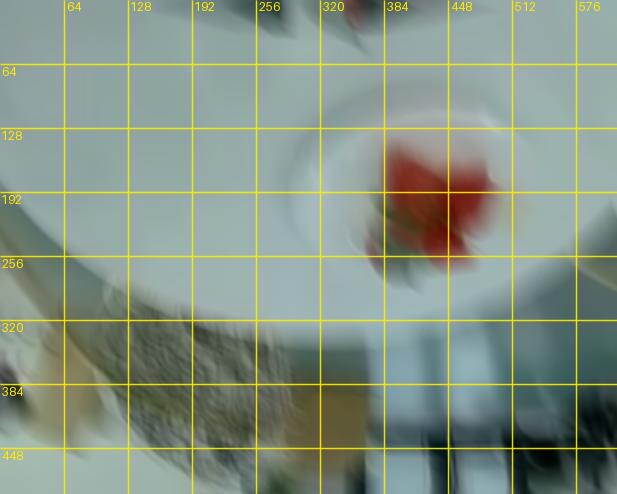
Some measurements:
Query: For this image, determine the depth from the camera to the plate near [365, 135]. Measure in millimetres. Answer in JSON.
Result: {"value_mm": 177}
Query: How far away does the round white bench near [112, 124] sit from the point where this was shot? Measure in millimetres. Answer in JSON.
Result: {"value_mm": 190}
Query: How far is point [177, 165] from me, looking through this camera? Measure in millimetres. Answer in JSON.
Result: {"value_mm": 212}
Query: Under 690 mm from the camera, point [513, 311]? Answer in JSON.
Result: {"value": false}
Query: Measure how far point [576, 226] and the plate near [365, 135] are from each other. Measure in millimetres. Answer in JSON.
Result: {"value_mm": 182}
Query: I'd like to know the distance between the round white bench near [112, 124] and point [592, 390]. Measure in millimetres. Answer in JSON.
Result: {"value_mm": 3816}
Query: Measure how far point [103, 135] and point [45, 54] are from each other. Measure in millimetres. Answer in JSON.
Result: {"value_mm": 61}
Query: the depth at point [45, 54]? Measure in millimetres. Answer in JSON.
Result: {"value_mm": 155}
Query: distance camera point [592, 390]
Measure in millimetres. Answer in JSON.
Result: {"value_mm": 2559}
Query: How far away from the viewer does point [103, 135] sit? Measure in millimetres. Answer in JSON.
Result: {"value_mm": 197}
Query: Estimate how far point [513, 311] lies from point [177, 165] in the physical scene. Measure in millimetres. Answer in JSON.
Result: {"value_mm": 1898}
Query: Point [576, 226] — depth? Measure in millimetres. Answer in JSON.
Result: {"value_mm": 223}
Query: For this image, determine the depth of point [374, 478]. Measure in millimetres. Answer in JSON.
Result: {"value_mm": 2920}
